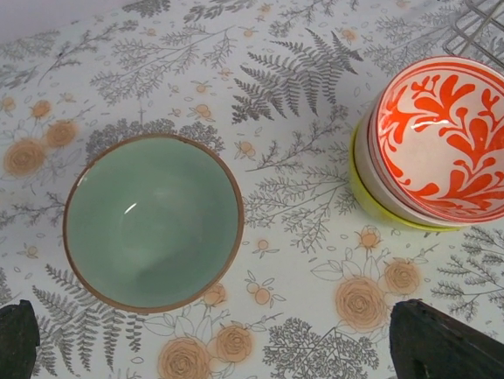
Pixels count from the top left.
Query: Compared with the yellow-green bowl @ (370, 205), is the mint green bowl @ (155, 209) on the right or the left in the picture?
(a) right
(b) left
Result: (b) left
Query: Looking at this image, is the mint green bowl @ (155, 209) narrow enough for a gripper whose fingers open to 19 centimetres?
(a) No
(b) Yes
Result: (b) Yes
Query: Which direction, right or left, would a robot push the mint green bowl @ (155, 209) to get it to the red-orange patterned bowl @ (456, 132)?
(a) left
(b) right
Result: (b) right
